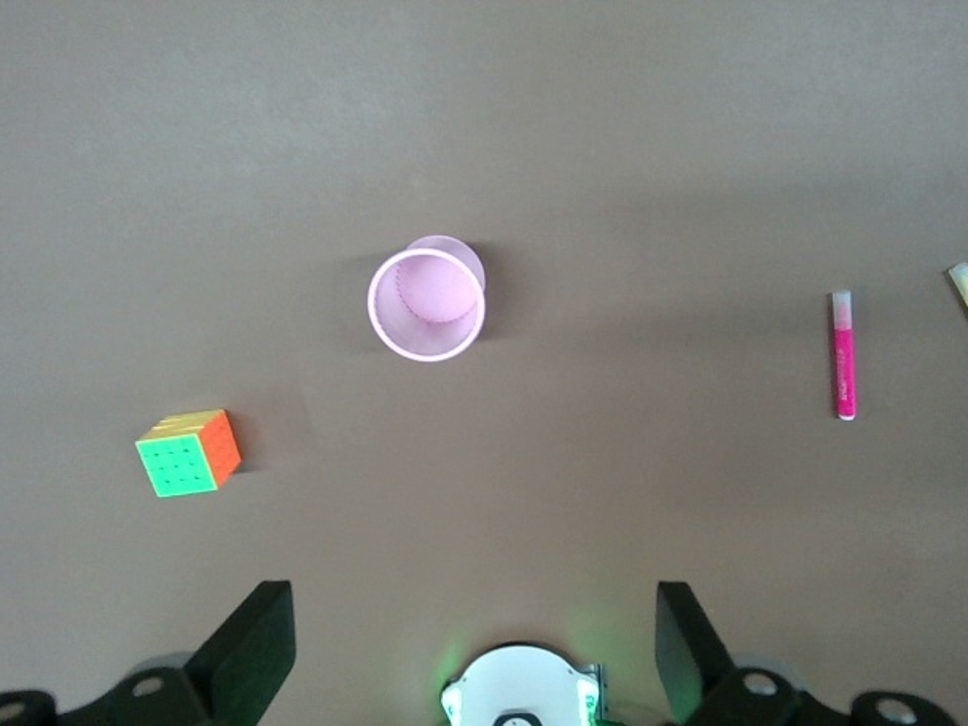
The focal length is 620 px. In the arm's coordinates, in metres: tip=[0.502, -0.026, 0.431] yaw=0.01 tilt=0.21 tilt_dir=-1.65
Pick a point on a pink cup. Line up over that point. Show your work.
Pink cup: pixel (425, 293)
Going straight down, the gripper lands at: (511, 320)
Error right in the image ≈ -0.076 m
Error up in the image ≈ 0.029 m
Image right, in the arm's axes = (cos(yaw), sin(yaw)) = (cos(0.01), sin(0.01)) = (1.000, 0.010)
Image up, in the arm's axes = (-sin(yaw), cos(yaw)) = (-0.010, 1.000)
Move = error right * image right + error up * image up = -0.076 * (1.000, 0.010) + 0.029 * (-0.010, 1.000) = (-0.076, 0.028) m
New position = tip + move = (0.502, -0.026) + (-0.076, 0.028) = (0.426, 0.002) m
Distance to move = sqrt((-0.076)^2 + 0.028^2) = 0.081 m
Already lined up (within 0.02 m)? 0.081 >= 0.02, so no
